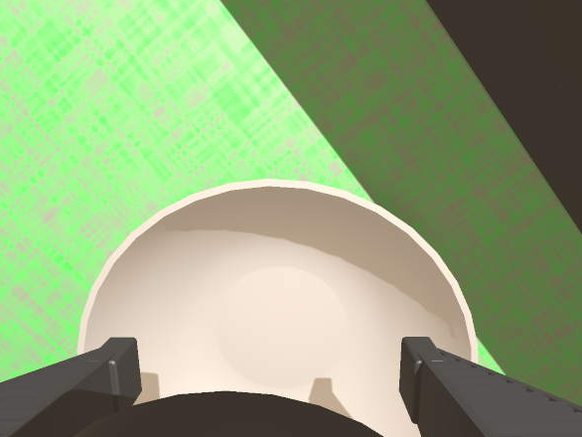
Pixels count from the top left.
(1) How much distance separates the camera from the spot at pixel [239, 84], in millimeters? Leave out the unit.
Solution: 191
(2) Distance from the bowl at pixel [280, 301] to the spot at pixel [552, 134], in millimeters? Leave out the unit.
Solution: 212
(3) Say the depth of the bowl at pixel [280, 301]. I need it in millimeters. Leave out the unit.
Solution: 209
